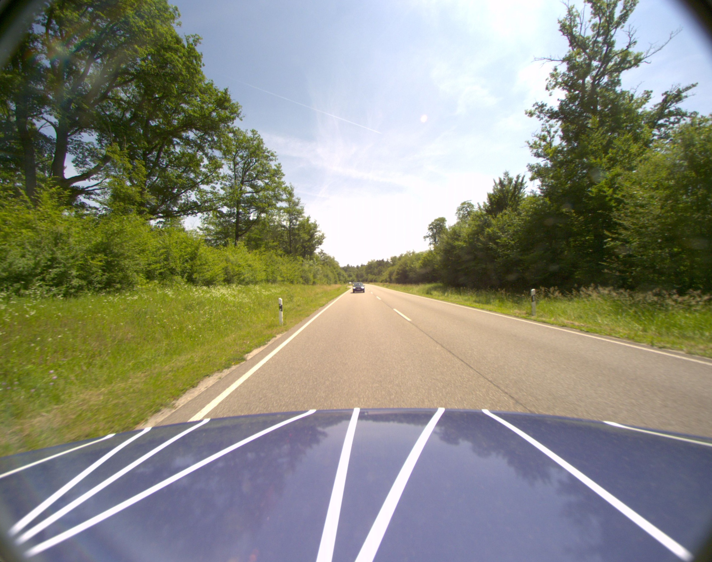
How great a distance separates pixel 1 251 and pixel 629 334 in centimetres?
1845

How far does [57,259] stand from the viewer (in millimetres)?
7680

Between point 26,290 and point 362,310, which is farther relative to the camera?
point 362,310

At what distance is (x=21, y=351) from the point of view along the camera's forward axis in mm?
5175

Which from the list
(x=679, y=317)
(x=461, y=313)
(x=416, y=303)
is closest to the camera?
(x=679, y=317)

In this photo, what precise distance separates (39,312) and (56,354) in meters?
1.63

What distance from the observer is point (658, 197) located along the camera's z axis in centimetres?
957

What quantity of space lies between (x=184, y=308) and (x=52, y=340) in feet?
14.4

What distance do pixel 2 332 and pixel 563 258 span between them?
24.8 meters

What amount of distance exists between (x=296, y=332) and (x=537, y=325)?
827 cm

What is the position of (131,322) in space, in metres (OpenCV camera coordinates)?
(-7.03, 1.21, 7.80)

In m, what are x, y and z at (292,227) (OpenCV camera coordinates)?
(-12.25, -10.71, 47.54)

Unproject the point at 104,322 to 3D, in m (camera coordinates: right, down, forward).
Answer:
(-7.23, 1.11, 7.14)

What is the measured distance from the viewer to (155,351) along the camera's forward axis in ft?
23.4

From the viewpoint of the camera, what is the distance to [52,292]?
784 cm

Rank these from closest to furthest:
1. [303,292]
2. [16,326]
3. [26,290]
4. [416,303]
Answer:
[16,326] → [26,290] → [416,303] → [303,292]

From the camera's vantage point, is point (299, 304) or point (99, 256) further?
point (299, 304)

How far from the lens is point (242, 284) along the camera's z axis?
806 inches

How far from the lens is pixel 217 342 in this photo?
7.80 metres

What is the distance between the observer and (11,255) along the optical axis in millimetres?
6769

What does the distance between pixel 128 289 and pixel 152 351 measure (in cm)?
536

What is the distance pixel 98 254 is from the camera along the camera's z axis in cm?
935
